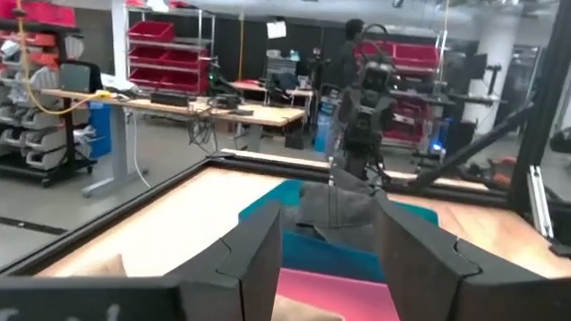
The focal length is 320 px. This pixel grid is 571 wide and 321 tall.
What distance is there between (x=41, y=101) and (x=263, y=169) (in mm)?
2598

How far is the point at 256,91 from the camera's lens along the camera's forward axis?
11.473ft

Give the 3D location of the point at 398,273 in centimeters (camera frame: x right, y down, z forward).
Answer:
(3.0, 3.0, 8.5)

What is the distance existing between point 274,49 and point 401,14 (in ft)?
5.960

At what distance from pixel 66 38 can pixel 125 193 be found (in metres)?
1.329

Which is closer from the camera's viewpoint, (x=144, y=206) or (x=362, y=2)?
(x=144, y=206)

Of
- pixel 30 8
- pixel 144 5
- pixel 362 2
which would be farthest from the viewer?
pixel 144 5

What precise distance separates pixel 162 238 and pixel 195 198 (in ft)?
0.519

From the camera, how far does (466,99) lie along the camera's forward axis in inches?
136.13

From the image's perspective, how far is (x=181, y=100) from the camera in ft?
7.770

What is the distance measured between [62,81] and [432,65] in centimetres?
381.8

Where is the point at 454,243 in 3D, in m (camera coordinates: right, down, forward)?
(0.038, 0.019, 0.071)

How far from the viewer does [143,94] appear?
253.5 centimetres

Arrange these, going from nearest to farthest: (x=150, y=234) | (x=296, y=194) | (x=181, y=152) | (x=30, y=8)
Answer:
(x=150, y=234) < (x=296, y=194) < (x=30, y=8) < (x=181, y=152)

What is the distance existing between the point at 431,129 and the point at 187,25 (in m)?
3.900

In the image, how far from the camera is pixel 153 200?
2.019 ft

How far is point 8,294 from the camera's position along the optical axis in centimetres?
3.6

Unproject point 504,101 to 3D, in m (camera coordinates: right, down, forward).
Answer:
(2.481, -0.662, 3.491)

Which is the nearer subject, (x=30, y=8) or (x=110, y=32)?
(x=30, y=8)

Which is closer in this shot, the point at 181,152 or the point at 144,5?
the point at 181,152

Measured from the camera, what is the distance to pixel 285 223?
1.416 feet

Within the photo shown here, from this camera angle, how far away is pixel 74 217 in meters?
2.412

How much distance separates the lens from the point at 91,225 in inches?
19.23
